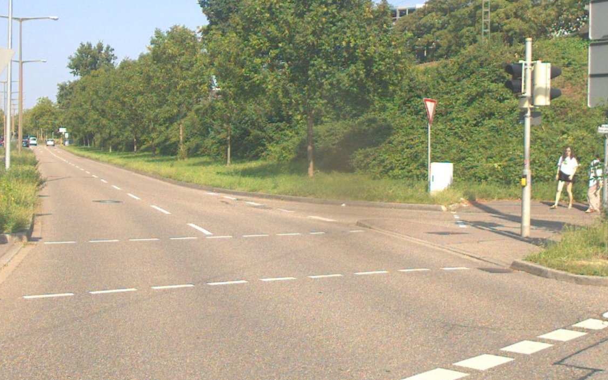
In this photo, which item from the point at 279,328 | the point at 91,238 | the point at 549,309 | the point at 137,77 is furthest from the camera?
the point at 137,77

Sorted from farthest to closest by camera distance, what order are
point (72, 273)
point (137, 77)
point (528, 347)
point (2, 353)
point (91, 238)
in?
point (137, 77) > point (91, 238) > point (72, 273) > point (528, 347) > point (2, 353)

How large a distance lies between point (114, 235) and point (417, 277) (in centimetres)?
629

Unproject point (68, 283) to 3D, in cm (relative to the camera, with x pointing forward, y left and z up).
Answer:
(985, 269, -102)

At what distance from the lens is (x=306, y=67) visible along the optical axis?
31.9 metres

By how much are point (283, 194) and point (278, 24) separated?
7419 millimetres

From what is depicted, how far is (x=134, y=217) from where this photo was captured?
18.8 meters

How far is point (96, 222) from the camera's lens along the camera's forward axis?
17211 millimetres

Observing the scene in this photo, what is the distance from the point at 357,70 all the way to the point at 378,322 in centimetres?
2342

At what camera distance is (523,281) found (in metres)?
10.6

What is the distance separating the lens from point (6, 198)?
17122 mm

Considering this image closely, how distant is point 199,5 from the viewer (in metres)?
65.2

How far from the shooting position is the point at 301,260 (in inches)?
487

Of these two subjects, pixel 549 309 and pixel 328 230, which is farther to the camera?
pixel 328 230

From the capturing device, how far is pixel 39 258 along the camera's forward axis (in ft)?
38.9

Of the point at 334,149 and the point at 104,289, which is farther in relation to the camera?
the point at 334,149

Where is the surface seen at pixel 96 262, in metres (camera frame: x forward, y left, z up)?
(11.61, 2.79, -0.94)

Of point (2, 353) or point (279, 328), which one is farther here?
point (279, 328)

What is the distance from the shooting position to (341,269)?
11436 millimetres

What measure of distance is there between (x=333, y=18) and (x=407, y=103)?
7297 millimetres

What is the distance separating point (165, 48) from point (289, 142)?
18.3 m

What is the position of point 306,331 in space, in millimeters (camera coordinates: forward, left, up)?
(7494, -20, -1148)

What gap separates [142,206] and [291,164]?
17.9 meters
